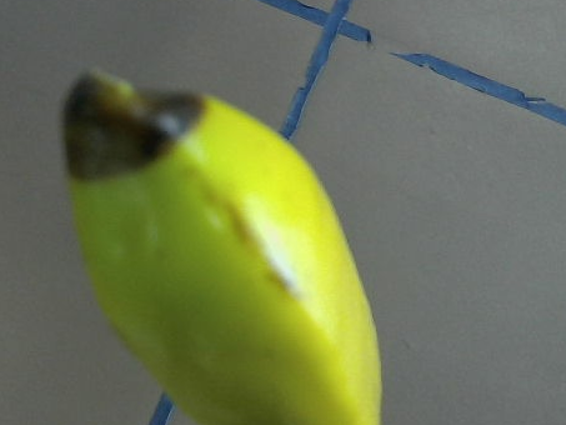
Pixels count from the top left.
the surface at [387, 421] camera range	12.3 inches
estimated depth of the surface at [494, 39]	14.4 inches
proximity winner the surface at [425, 235] vs the surface at [321, 325]	the surface at [321, 325]
the surface at [410, 23]/the surface at [214, 205] closer to camera	the surface at [214, 205]
